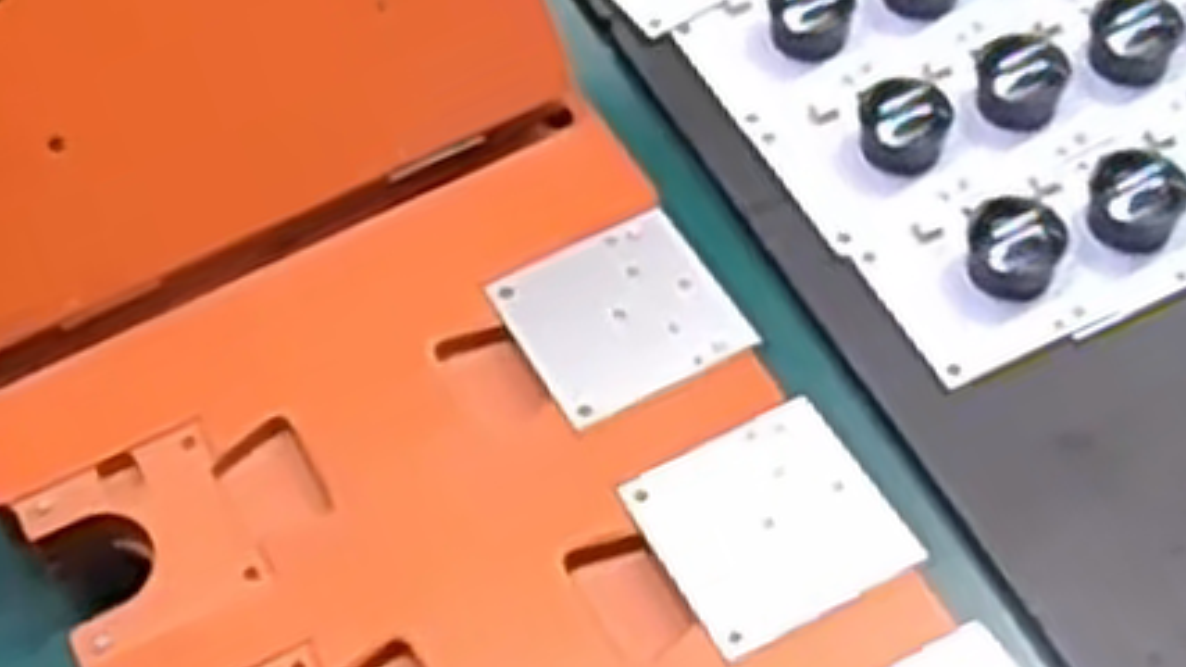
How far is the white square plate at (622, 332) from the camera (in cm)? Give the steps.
Opposite edges: (528, 361), (709, 270)
Real size ≈ 4.6 cm
Size in pixels = √((709 − 528)² + (361 − 270)²) = 203 px
Focal length ≈ 1910 px
Distance from the camera = focal length × real size ÷ size in pixels = 1910 × 4.6 ÷ 203 = 43.3 cm
